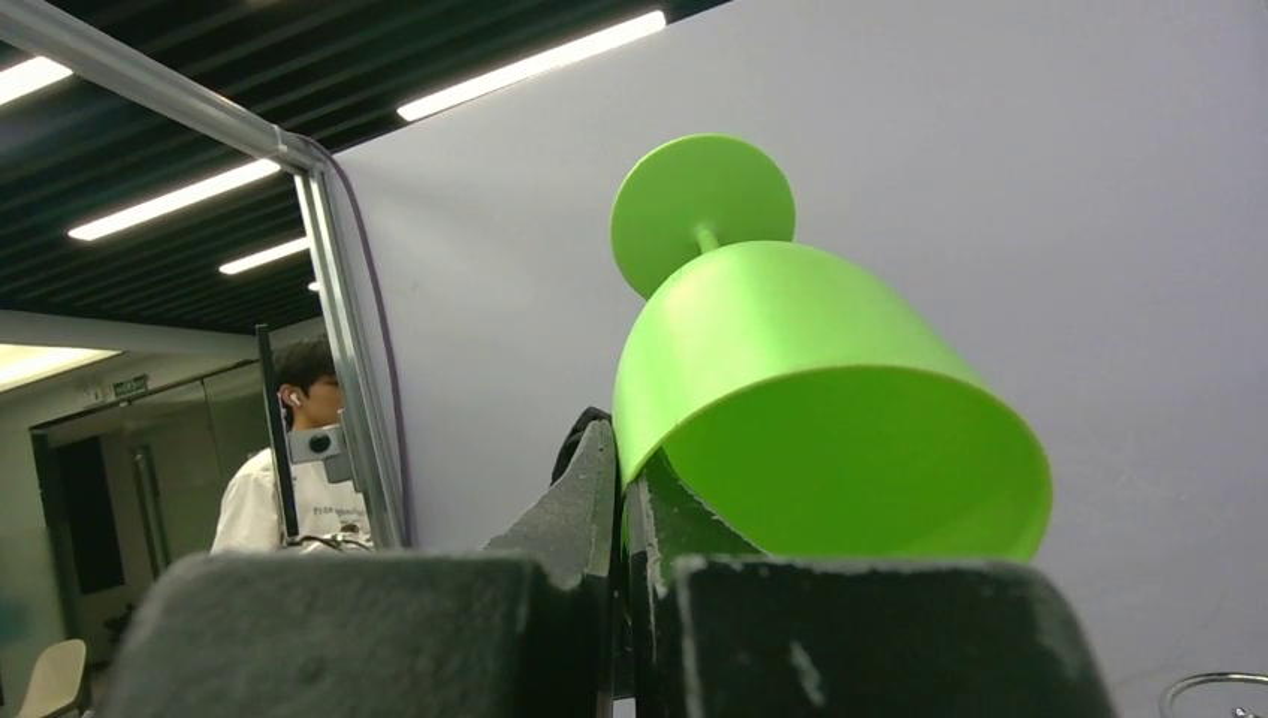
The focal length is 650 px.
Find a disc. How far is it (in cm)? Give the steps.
Pixel: (706, 183)
Endpoints: (612, 238), (781, 170)
Size in the image = sqrt((781 - 612)^2 + (238 - 170)^2) = 182 px
Real size ≈ 6.8 cm
Distance from the camera = focal length * real size / size in the image = 650 * 6.8 / 182 = 24.3 cm
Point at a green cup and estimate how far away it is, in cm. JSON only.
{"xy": [821, 418], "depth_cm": 16.1}
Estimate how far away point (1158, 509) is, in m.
0.61
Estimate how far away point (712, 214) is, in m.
0.24
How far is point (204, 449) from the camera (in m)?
5.13
